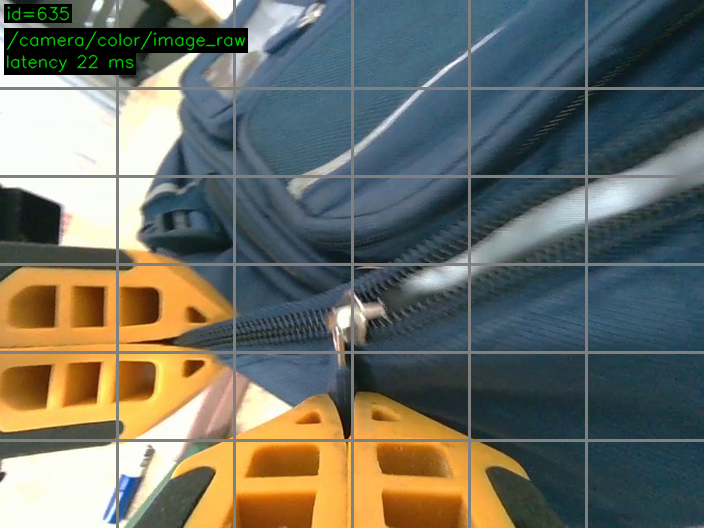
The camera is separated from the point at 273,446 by 7.2 centimeters.
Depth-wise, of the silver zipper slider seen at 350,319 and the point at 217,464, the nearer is the point at 217,464.
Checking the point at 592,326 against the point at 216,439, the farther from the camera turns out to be the point at 216,439.
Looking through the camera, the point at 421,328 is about 9.3 centimeters away.
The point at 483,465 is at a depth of 6.4 centimeters.
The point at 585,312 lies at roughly 8.3 centimeters from the camera.
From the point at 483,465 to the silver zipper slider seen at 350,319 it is 4.0 centimeters.
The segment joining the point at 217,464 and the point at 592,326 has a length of 7.1 centimeters.
